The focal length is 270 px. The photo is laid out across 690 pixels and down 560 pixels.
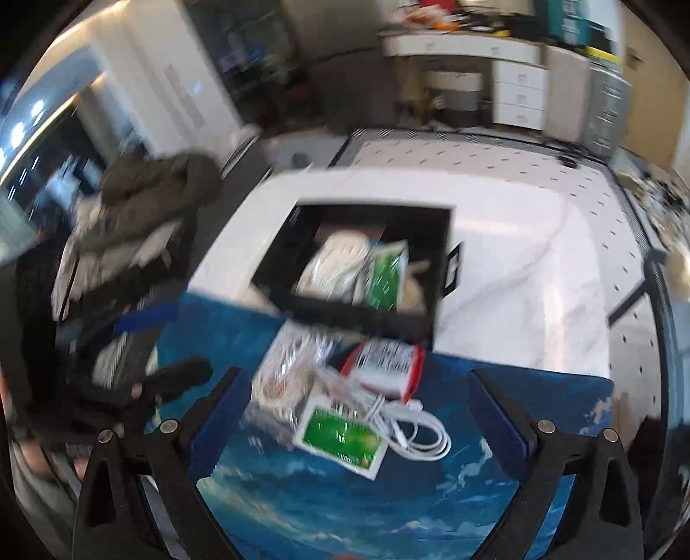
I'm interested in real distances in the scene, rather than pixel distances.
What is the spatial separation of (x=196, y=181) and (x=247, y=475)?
34.13 inches

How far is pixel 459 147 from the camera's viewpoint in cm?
127.2

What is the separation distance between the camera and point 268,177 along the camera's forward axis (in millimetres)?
1089

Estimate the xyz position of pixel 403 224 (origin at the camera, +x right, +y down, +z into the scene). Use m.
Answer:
(0.045, -0.073, 0.254)

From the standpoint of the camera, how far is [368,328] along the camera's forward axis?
22.2 cm

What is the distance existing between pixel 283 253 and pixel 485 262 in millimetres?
212

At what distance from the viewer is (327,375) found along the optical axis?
0.696 feet

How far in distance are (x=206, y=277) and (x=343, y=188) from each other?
24.5cm

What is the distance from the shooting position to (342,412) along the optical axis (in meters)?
0.210

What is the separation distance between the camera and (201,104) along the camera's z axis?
147.3 cm

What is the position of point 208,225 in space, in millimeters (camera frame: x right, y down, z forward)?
(-536, -260, 823)

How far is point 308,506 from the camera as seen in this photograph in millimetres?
176

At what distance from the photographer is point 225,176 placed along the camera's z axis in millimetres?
837

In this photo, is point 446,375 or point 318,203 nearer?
point 446,375

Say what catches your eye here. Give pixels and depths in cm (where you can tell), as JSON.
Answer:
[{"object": "green packet", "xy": [385, 278], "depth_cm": 23.2}, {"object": "black box", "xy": [439, 241]}, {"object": "red-edged packet", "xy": [383, 359], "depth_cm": 20.8}, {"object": "blue cloth", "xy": [345, 508], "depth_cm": 17.0}, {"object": "white cable", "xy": [413, 430]}, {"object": "dark coat", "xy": [142, 206], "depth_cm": 65.3}]

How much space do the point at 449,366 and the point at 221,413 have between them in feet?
0.612

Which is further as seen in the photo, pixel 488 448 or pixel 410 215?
pixel 410 215

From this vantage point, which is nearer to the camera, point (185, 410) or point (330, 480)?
point (330, 480)
